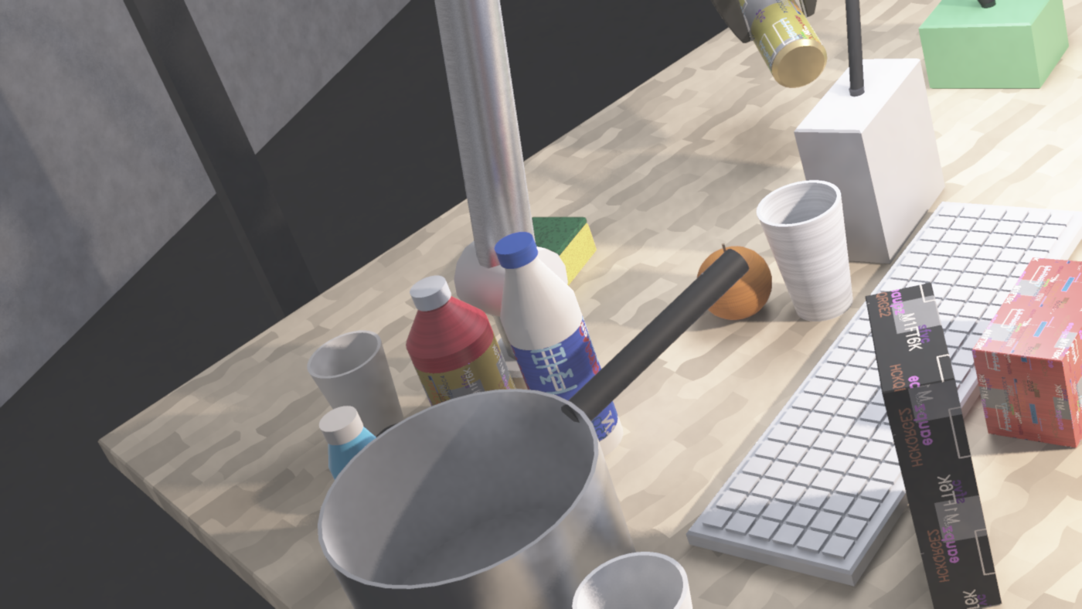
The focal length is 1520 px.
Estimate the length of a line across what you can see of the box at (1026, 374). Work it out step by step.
Actual size ≈ 12.6 cm
Edge pixels: (1026, 267), (1026, 439)
Size in pixels = 439 − 267 = 172 px
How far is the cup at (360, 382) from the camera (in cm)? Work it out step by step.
Actual size ≈ 5.8 cm
Edge pixels: (328, 402), (388, 367)
Size in pixels = √((388 − 328)² + (402 − 367)²) = 69 px
Distance = focal length × actual size ÷ size in pixels = 1520 × 5.8 ÷ 69 = 127.8 cm
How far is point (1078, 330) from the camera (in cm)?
101.6
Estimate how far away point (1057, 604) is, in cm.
92.5
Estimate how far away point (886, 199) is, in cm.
126.7
